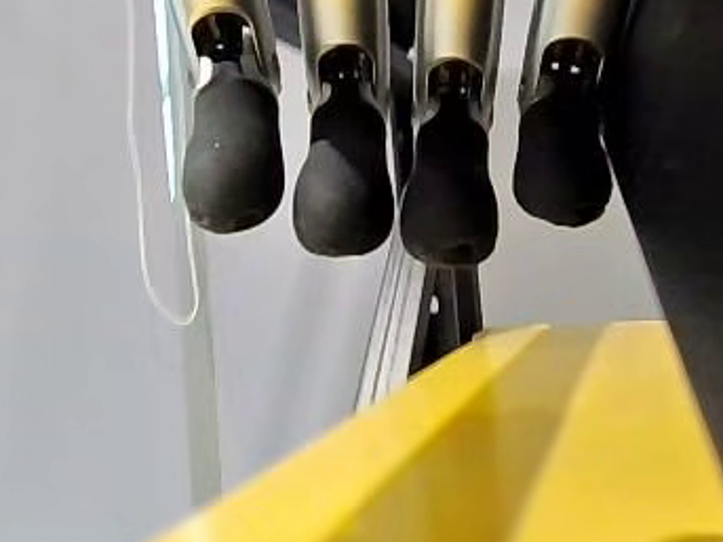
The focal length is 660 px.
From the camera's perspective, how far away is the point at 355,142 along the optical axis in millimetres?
115

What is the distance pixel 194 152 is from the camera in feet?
0.350

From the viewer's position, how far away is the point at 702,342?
0.264 ft

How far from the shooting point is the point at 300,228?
11.4 cm

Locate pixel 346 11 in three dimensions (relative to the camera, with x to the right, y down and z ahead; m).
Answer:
(-0.003, -0.045, 0.114)

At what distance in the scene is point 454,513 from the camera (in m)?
0.201

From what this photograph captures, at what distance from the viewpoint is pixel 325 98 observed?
0.121 meters

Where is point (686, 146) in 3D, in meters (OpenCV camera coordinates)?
(0.038, -0.015, 0.075)

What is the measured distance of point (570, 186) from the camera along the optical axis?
104 millimetres

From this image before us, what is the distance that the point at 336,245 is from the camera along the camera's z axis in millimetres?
112

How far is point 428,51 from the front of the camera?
12.1 cm

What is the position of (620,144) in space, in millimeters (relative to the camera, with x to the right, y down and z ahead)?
(38, -19, 95)
